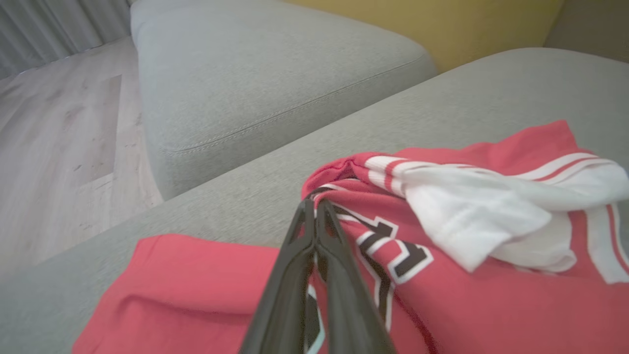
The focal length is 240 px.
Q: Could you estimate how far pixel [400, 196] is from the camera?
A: I'd say 0.109 meters.
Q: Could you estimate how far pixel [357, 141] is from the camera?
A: I'd say 0.228 meters.
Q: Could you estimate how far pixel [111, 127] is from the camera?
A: I'd say 1.122 meters.
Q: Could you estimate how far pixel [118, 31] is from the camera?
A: I'd say 2.433 meters.
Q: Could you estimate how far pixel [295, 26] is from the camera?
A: I'd say 0.549 meters.
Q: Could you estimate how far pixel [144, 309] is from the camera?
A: I'd say 0.119 meters.
